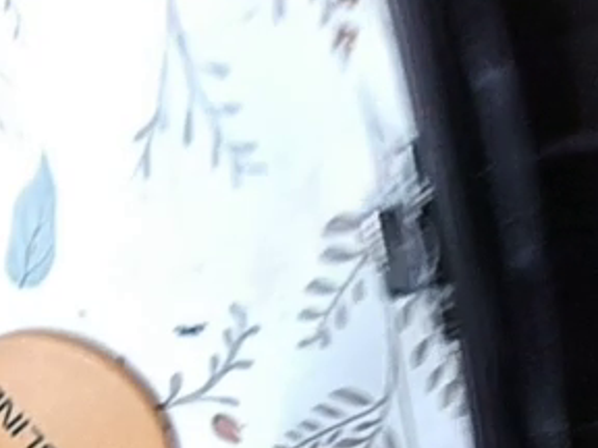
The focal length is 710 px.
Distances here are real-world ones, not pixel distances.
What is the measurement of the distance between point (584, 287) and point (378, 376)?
4.2 cm

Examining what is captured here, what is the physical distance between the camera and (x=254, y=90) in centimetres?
11.7

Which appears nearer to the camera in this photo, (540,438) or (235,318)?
(540,438)

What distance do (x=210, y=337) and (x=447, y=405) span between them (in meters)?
0.045

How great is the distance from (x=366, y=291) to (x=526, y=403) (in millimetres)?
40

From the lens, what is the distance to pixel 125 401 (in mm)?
125

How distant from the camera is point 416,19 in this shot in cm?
8.3

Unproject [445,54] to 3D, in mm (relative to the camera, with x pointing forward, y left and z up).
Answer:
(83, -18, 21)

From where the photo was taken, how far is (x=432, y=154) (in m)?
0.085

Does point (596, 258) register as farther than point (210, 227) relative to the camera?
No

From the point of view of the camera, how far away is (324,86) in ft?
0.380

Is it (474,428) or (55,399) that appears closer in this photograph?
(474,428)

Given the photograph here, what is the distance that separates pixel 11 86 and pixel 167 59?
0.030 meters

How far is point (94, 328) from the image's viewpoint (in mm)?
126

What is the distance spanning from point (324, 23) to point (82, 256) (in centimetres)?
5.9

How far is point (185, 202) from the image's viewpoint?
0.395ft

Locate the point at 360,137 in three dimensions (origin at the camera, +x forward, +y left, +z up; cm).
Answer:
(11.7, -1.0, 1.4)

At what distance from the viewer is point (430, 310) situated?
0.121m

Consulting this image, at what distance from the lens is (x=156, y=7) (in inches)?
4.53

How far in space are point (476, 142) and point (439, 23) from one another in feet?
0.050

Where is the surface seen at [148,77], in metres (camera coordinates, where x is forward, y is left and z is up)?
(0.117, 0.026, 0.025)
